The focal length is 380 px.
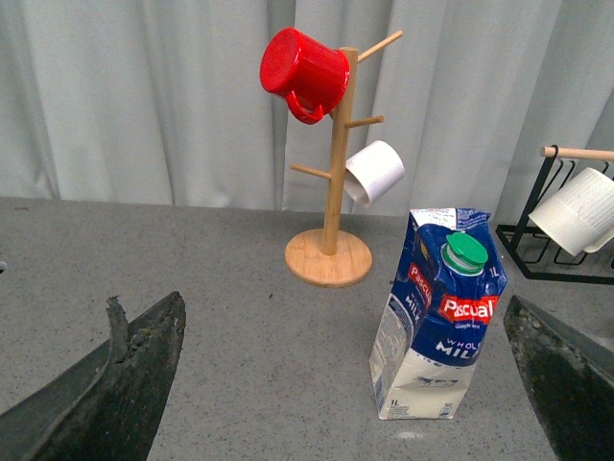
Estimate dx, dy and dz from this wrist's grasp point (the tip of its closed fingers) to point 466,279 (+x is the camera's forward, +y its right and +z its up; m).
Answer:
(0.173, 0.105, -0.012)

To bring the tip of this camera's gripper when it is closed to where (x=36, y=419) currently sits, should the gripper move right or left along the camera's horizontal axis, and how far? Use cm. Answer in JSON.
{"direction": "left", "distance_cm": 5.2}

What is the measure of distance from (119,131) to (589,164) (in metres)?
0.726

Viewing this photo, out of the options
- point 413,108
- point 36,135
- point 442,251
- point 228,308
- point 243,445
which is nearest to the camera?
point 442,251

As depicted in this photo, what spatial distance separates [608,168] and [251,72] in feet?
1.776

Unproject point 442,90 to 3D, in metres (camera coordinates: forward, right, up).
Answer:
(0.588, 0.210, 0.225)

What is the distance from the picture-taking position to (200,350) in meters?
0.429

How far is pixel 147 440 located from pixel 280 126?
0.586m

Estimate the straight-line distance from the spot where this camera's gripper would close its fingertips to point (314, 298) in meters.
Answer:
0.415

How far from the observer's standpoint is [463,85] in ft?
1.896

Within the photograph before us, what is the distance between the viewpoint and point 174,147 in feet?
2.123

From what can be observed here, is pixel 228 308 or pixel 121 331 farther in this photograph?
pixel 228 308

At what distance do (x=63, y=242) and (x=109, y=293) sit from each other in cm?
15.5

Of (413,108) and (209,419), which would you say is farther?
(413,108)

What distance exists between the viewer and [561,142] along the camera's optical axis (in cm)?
63.9

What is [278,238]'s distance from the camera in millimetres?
623

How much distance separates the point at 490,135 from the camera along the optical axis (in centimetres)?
61.8

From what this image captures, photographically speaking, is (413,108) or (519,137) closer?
(413,108)

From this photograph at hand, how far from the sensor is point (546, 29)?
0.537 meters

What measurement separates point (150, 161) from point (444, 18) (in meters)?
0.505

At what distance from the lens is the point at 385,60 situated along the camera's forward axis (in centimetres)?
53.8

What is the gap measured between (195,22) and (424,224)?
44.8 centimetres

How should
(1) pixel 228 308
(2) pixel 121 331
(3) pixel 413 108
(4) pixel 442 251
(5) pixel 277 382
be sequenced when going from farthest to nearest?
(3) pixel 413 108
(1) pixel 228 308
(5) pixel 277 382
(4) pixel 442 251
(2) pixel 121 331

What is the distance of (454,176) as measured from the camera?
66.0cm

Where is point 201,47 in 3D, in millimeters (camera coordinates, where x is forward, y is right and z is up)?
(550, -150, 273)

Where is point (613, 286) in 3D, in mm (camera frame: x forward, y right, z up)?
(574, 465, -75)

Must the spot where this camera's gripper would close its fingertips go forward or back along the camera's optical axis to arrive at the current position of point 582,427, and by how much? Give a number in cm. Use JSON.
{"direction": "back", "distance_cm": 2.7}
